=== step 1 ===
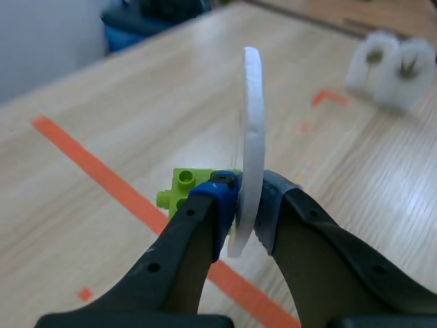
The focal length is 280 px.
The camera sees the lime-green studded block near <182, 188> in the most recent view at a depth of 14 cm.
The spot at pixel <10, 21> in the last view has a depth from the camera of 94 cm.
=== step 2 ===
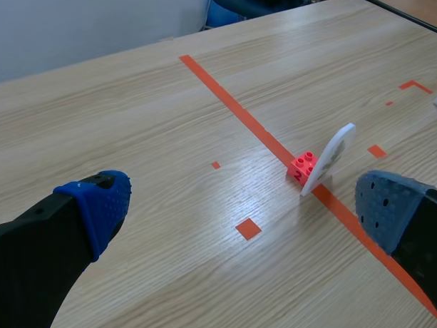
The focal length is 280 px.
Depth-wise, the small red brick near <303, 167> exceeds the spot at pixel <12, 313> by 26 cm.
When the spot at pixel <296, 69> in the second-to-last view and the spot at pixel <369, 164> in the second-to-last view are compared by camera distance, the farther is the spot at pixel <296, 69> in the second-to-last view.
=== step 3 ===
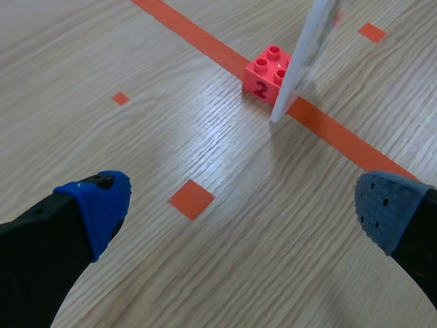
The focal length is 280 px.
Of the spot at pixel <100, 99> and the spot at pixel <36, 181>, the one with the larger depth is the spot at pixel <100, 99>.
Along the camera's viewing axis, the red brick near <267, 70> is 19 cm out.
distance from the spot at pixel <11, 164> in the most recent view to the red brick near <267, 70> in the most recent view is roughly 17 cm
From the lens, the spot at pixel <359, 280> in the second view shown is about 26 cm away.
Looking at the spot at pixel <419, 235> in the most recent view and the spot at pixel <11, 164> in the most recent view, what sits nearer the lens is the spot at pixel <419, 235> in the most recent view.
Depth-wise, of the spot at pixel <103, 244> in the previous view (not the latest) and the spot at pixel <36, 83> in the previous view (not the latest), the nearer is the spot at pixel <103, 244> in the previous view (not the latest).
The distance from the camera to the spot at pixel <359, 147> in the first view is 34 cm.
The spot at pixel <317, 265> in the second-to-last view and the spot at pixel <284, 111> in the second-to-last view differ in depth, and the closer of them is the spot at pixel <317, 265> in the second-to-last view.
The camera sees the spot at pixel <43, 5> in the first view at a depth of 108 cm.
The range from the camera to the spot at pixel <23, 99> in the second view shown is 40 cm.
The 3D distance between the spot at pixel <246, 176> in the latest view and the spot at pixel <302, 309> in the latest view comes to 8 cm.
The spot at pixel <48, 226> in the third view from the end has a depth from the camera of 26 cm.
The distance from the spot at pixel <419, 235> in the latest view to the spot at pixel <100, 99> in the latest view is 19 cm.
